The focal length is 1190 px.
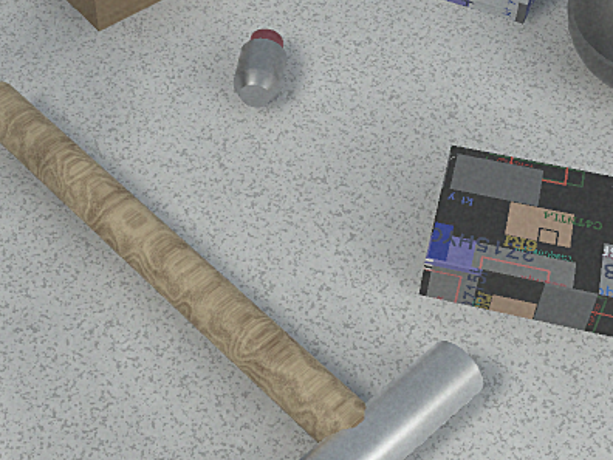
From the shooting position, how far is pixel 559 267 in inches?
20.49

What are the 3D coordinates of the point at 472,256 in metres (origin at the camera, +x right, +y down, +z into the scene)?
(0.072, 0.011, 0.522)

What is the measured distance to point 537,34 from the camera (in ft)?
2.14

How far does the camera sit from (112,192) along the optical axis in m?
0.54

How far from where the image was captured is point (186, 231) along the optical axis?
0.56 meters

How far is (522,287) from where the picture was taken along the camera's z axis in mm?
520

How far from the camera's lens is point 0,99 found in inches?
22.64

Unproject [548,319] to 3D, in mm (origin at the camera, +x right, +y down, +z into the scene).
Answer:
(107, 40, 533)

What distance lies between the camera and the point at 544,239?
0.53m

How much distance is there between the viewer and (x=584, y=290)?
1.684 ft

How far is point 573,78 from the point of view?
633mm
